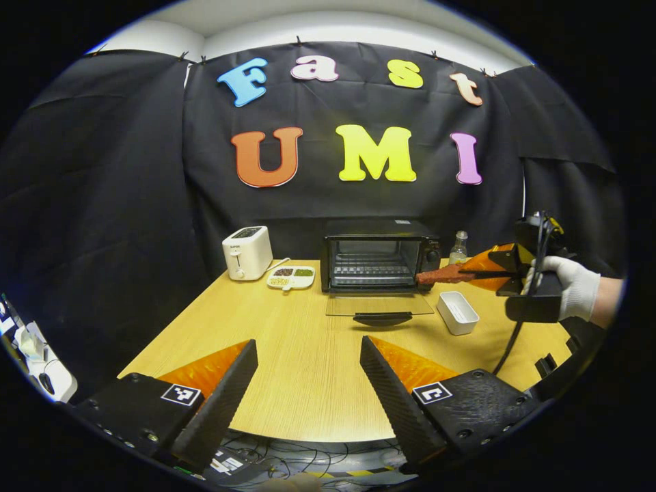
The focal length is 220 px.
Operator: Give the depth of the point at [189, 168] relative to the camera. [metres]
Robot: 0.732 m
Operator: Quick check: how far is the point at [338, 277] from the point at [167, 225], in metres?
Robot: 0.699 m
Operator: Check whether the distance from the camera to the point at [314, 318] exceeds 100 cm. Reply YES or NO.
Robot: NO
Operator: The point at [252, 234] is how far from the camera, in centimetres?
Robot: 70.6 cm
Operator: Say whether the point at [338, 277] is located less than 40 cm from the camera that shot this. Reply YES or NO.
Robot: NO
